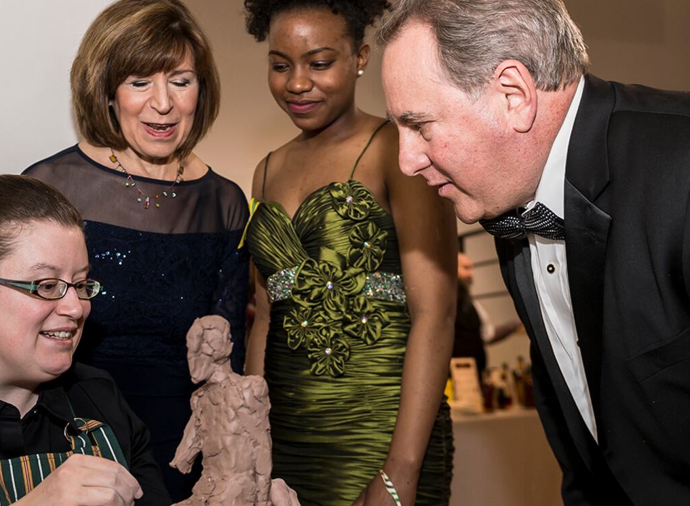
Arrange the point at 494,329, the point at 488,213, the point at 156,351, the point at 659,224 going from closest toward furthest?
the point at 659,224 < the point at 488,213 < the point at 156,351 < the point at 494,329

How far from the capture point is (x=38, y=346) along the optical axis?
1609mm

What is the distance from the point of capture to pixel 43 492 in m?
1.30

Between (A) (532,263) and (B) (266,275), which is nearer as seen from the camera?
(A) (532,263)

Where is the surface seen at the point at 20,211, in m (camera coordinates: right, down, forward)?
(-0.55, -0.07, 1.62)

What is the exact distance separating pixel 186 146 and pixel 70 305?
708 mm

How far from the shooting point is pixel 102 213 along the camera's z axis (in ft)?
6.97

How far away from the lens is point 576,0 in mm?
8491

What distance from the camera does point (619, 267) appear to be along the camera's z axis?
1.45 metres

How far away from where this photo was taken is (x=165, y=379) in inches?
84.6

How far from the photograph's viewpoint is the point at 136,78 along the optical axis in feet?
6.93

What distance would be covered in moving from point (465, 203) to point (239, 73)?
5208 millimetres

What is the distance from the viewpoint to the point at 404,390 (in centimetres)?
225

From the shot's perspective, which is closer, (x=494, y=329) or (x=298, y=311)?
(x=298, y=311)

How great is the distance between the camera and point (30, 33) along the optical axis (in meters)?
2.17

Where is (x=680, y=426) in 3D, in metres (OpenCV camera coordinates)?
(0.50, 0.26, 1.44)

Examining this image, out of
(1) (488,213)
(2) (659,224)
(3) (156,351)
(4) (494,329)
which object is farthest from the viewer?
(4) (494,329)

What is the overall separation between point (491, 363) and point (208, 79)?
6080 mm

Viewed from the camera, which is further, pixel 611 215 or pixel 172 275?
pixel 172 275

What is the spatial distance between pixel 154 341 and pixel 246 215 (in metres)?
0.43

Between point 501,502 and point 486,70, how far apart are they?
4.04 m

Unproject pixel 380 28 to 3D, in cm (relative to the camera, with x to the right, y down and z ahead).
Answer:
(6, -39, 169)

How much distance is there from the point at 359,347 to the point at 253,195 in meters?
0.60
